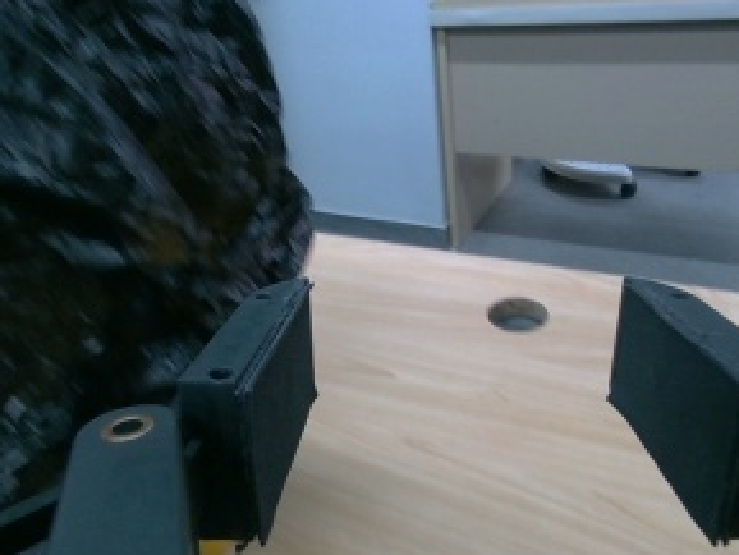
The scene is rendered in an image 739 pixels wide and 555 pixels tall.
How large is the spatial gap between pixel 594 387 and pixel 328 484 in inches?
7.36

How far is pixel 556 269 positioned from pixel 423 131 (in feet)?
3.936

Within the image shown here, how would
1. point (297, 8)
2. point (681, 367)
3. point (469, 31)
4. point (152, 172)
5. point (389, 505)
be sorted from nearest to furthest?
1. point (681, 367)
2. point (152, 172)
3. point (389, 505)
4. point (469, 31)
5. point (297, 8)

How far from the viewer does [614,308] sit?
43.8 centimetres

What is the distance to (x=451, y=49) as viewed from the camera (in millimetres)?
1477

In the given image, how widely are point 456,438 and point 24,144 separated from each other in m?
0.281

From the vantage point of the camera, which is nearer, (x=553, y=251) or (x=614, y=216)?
(x=553, y=251)

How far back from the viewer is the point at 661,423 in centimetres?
8.3

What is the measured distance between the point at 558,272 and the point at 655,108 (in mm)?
1026

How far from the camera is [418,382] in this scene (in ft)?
1.300

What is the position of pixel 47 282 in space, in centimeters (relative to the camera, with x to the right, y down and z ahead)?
(-8.4, 0.1, 15.3)

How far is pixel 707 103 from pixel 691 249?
501 mm

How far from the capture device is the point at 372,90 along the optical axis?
5.361ft

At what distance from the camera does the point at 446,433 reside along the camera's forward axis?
13.84 inches

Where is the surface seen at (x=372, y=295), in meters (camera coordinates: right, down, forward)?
(0.004, 0.016, 0.506)

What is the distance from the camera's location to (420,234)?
5.953 feet

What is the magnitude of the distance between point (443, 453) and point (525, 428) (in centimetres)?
5.5

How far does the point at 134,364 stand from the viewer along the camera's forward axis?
17.2 centimetres

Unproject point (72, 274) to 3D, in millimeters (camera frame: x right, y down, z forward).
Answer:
(-79, -1, 156)

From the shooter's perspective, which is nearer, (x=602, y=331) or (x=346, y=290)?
(x=602, y=331)

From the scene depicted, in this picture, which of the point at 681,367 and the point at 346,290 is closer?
the point at 681,367

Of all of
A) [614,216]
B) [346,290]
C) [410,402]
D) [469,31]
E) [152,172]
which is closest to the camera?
[152,172]

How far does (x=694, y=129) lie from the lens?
126.5cm
